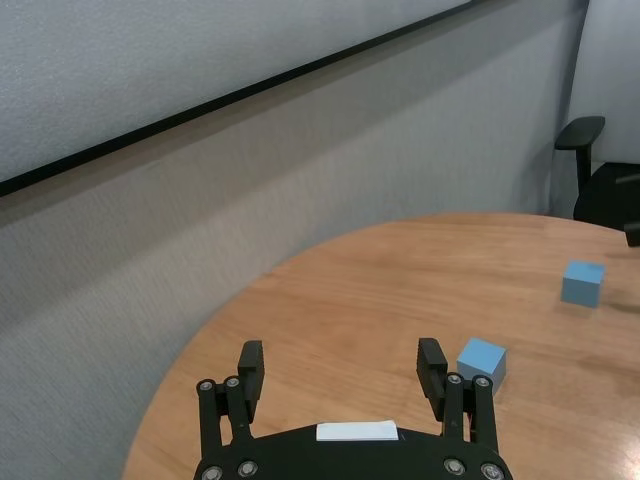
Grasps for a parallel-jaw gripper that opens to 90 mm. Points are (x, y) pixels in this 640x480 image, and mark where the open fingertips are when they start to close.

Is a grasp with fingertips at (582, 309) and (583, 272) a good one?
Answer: Yes

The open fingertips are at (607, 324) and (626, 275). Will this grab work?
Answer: No

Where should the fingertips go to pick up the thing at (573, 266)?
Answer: [[553, 284], [615, 297]]

